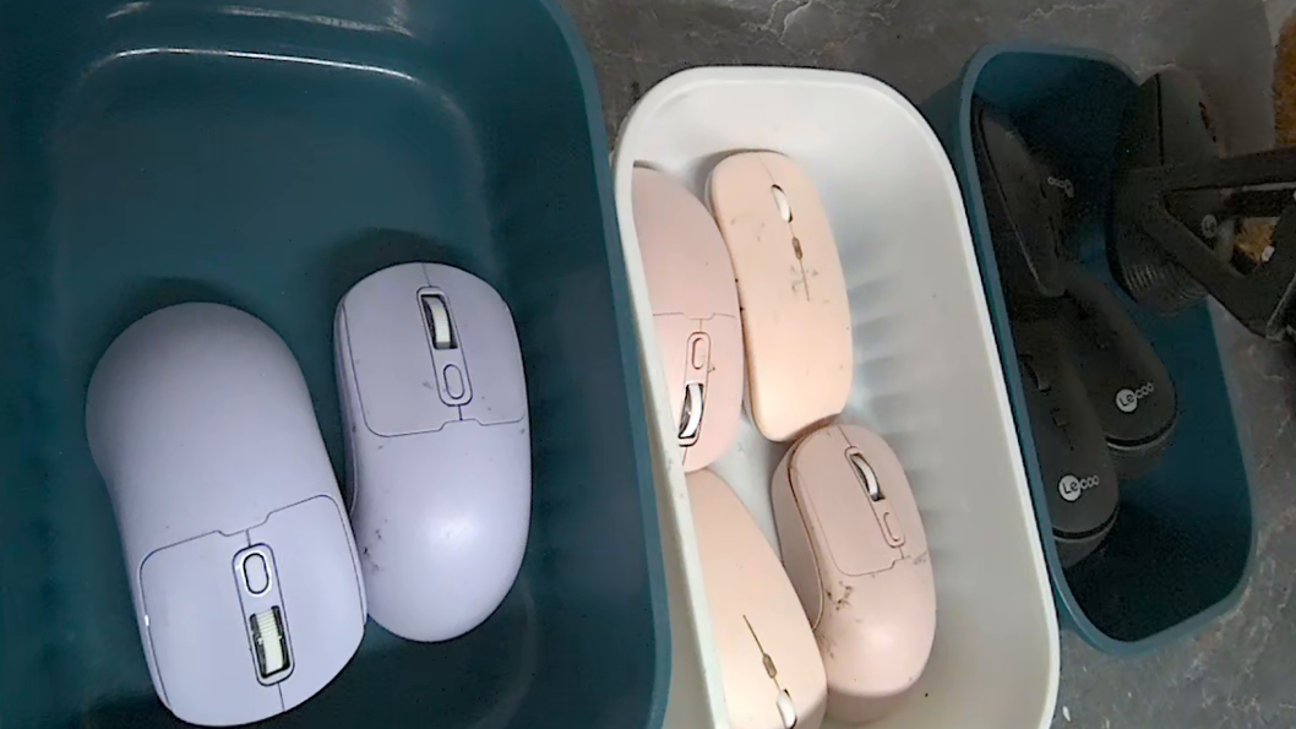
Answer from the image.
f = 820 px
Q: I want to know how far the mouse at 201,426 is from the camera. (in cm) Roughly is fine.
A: 22 cm
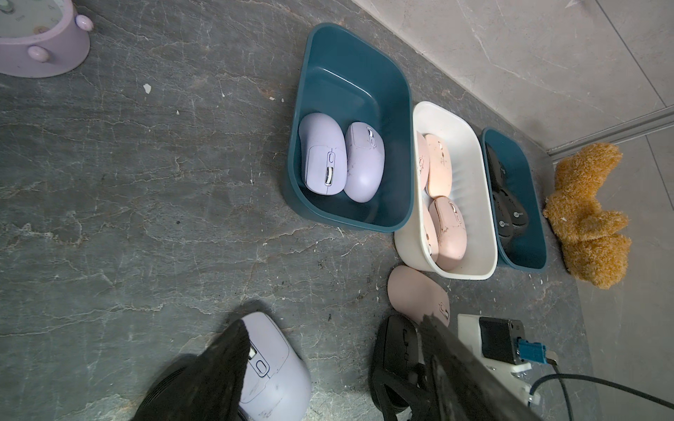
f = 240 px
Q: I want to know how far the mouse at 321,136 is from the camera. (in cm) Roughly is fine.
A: 29 cm
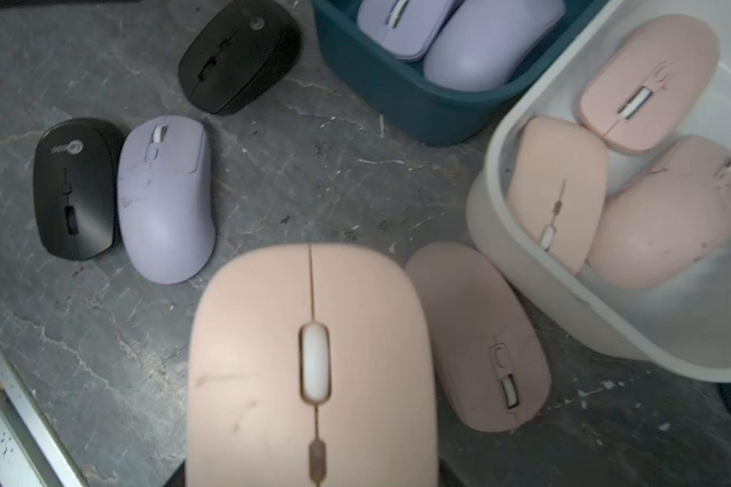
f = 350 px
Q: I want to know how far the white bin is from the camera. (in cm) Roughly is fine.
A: 20 cm
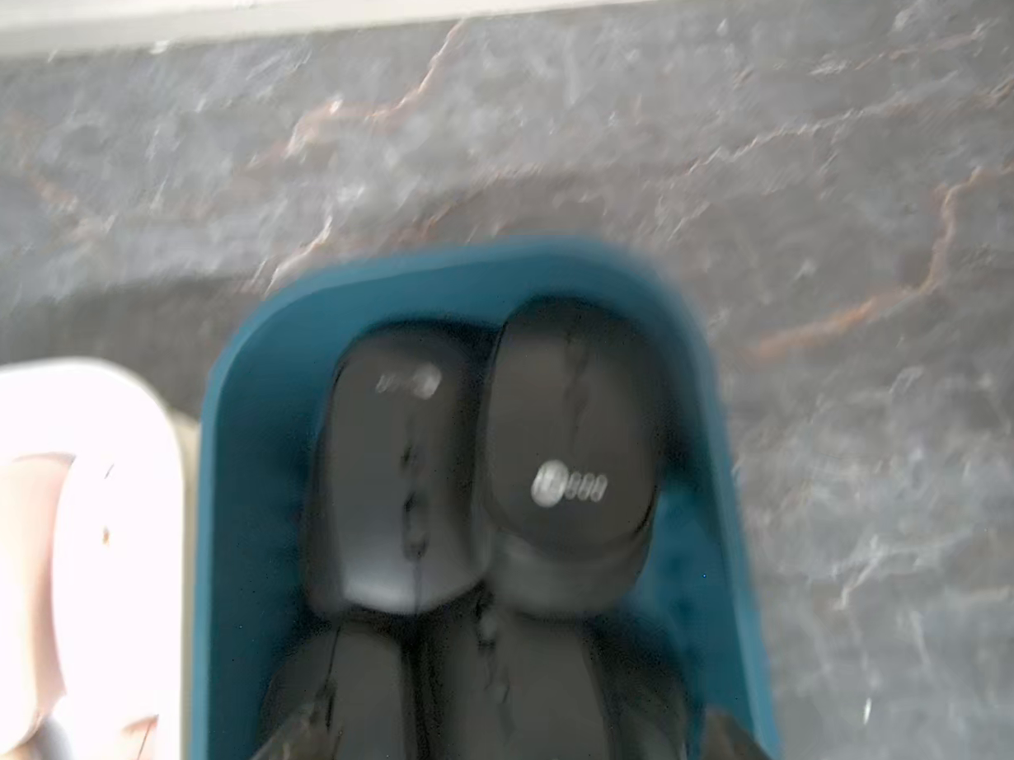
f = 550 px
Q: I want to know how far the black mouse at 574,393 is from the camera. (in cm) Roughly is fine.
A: 17 cm
